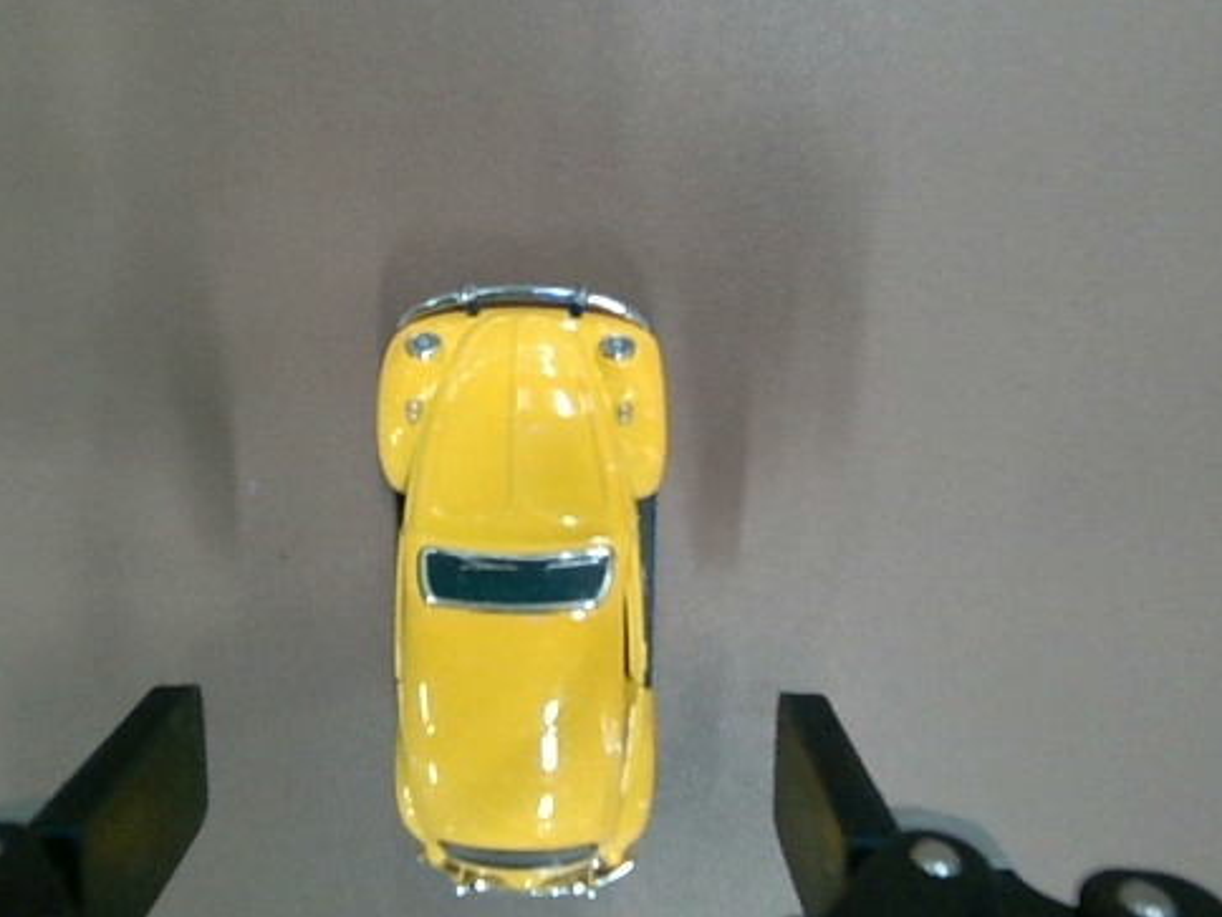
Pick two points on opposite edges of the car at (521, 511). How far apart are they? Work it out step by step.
Physical span ≈ 9.8 cm
Edges: (521, 286), (521, 890)
Apparent span = 890 - 286 = 604 px
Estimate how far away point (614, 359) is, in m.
0.153
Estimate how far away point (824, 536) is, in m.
0.179
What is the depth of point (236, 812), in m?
0.190
